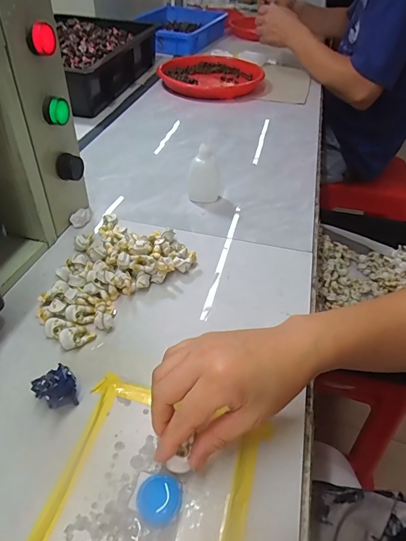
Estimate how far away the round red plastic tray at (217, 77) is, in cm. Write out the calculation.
Edge pixels: (157, 73), (264, 79)
Physical size ≈ 26.1 cm
Apparent size = √((264 - 157)² + (79 - 73)²) = 107 px
Focal length ≈ 380 px
Depth = focal length × physical size / apparent size = 380 × 26.1 / 107 = 92.7 cm
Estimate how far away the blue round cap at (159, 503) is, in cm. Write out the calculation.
Edge pixels: (159, 473), (159, 527)
Physical size ≈ 3.7 cm
Apparent size = 527 - 473 = 54 px
Depth = focal length × physical size / apparent size = 380 × 3.7 / 54 = 26.0 cm
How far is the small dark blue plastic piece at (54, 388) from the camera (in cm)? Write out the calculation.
Edge pixels: (31, 386), (76, 386)
Physical size ≈ 3.7 cm
Apparent size = 76 - 31 = 45 px
Depth = focal length × physical size / apparent size = 380 × 3.7 / 45 = 31.2 cm
